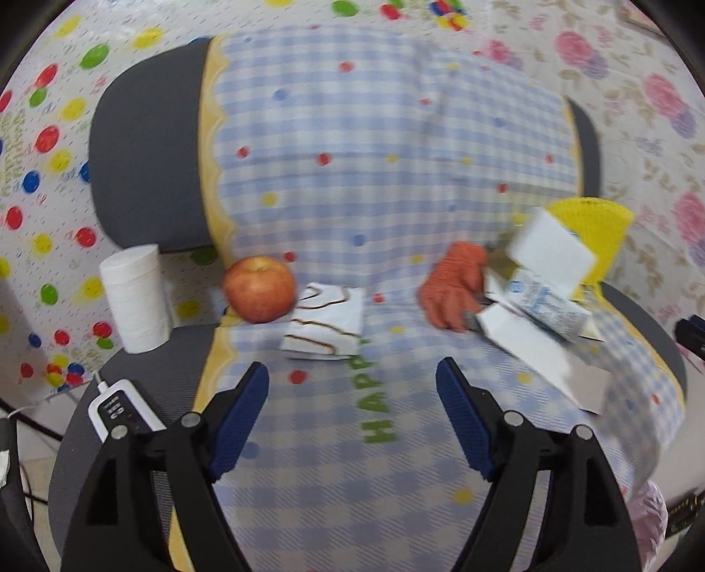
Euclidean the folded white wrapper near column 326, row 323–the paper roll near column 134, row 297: 20 cm.
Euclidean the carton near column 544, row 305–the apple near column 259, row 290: 31 cm.
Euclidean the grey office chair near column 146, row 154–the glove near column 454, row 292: 39 cm.
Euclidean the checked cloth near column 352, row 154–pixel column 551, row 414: 30 cm.
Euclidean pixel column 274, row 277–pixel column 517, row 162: 36 cm.
